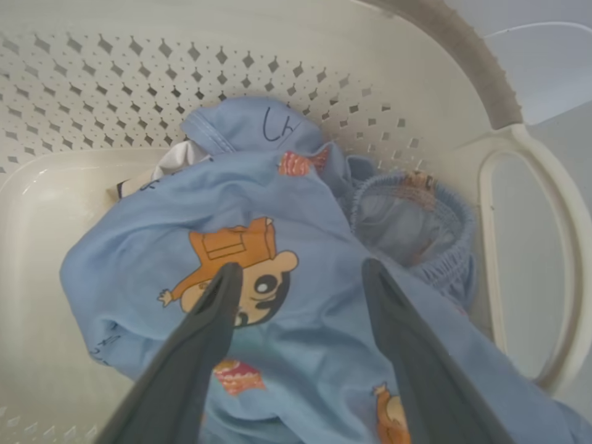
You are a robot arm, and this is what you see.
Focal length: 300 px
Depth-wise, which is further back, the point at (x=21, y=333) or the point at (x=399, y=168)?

point at (x=21, y=333)

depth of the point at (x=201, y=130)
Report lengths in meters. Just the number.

0.156

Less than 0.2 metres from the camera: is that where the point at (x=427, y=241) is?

yes

